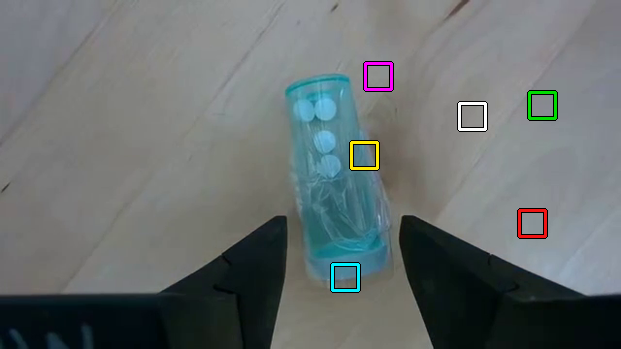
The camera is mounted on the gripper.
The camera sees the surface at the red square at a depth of 12cm.
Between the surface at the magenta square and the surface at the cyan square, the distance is 7cm.
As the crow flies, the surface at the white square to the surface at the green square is 3cm.
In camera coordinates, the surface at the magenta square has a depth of 12cm.
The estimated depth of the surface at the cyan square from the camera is 11cm.
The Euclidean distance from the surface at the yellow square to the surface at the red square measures 7cm.
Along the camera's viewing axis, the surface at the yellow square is 11cm out.
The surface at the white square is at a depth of 12cm.
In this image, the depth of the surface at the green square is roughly 12cm.
